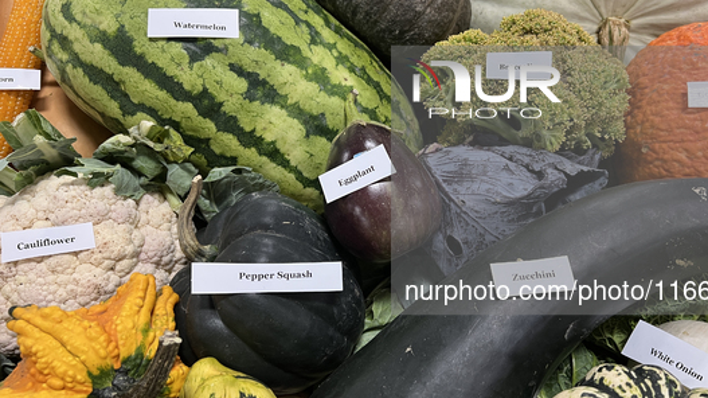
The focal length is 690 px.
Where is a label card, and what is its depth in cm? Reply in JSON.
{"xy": [265, 277], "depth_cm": 50.3}
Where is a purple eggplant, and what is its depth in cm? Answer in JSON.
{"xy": [384, 199], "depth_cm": 53.0}
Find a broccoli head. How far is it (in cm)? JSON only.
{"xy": [538, 112], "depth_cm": 53.8}
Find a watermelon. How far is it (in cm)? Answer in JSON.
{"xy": [208, 75], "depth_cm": 59.6}
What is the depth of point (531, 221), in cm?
54.9
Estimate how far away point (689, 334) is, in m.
0.547
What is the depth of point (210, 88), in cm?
59.7
